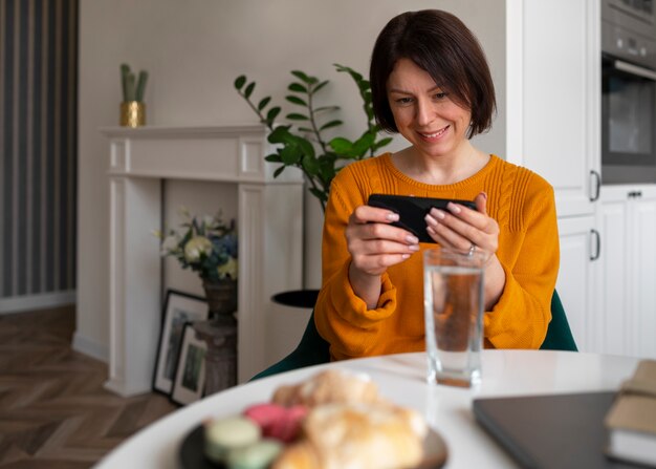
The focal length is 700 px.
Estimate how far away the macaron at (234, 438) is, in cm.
50.2
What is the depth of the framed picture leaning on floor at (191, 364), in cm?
316.3
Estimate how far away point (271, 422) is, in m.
0.53
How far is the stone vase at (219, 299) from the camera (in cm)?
283.2
